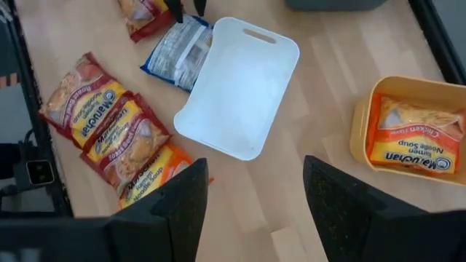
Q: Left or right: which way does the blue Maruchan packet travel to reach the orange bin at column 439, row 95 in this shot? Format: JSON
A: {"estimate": "right"}
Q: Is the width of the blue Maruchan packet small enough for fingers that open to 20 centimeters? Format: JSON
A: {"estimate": true}
